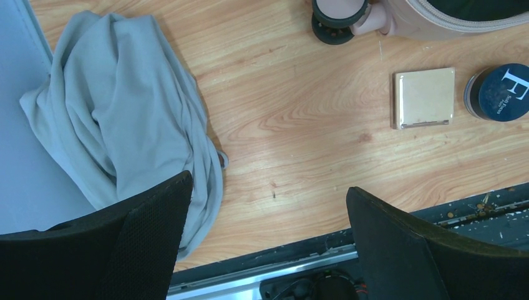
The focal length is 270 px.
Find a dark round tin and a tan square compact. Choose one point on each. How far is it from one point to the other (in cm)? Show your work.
Dark round tin: at (502, 92), depth ≈ 29.5 cm
Tan square compact: at (424, 97), depth ≈ 31.5 cm
Difference across the image ≈ 7.6 cm
Depth difference = 31.5 - 29.5 = 2.0 cm
Straight-line distance = √(difference across the image² + depth difference²) = √(7.6² + 2.0²) = 7.9 cm
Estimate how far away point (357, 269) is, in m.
0.37
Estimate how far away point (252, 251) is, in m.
0.38
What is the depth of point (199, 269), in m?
0.40
